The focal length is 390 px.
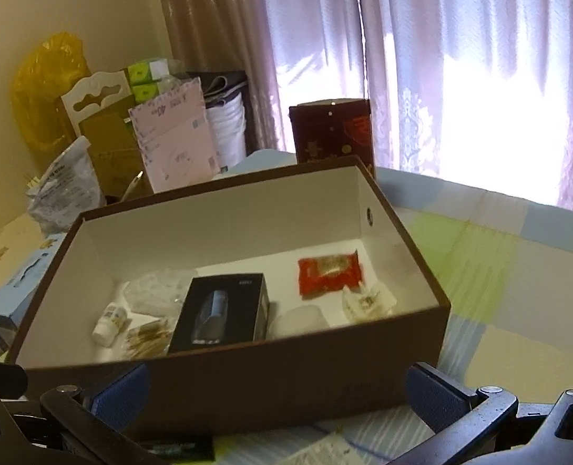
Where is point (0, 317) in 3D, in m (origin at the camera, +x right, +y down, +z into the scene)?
(-0.544, 0.149, 0.588)

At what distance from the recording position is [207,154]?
1.461 metres

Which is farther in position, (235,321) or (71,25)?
(71,25)

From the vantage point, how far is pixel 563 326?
0.327 meters

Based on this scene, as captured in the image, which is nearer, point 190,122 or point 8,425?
point 8,425

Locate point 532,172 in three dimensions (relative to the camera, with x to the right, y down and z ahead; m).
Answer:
(0.899, -0.241, 1.224)

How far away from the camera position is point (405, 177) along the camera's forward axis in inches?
24.57

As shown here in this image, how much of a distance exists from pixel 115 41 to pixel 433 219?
1729mm

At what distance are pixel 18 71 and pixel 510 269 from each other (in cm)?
174.6

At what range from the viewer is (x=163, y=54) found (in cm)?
180.9

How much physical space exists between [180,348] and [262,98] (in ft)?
4.785

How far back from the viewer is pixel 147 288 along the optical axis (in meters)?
0.436

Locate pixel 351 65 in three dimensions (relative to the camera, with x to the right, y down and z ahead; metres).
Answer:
(0.251, -0.649, 1.407)

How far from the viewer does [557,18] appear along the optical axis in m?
0.869

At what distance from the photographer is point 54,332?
0.319 m

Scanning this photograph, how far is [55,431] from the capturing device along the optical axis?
6.7cm

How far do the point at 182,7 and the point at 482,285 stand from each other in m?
1.840

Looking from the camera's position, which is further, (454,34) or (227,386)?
(454,34)

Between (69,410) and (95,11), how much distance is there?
1.946m

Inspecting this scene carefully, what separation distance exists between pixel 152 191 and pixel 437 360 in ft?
3.693

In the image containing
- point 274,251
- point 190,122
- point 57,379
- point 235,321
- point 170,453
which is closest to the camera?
point 57,379

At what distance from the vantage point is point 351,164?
0.438 meters

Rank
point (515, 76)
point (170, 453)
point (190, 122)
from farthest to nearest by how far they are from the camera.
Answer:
point (190, 122) > point (515, 76) > point (170, 453)
